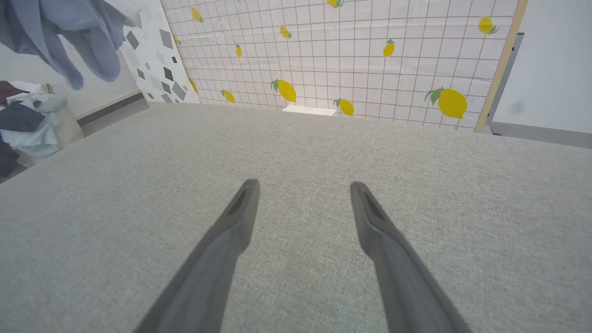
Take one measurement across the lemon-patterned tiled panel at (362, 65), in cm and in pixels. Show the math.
Physical span ≈ 123.4 cm
Endpoints: (184, 65), (497, 65)
Span in pixels = 497 - 184 = 313 px
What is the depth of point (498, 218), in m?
0.169
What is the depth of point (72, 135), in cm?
119.1
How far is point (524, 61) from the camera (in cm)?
68.4
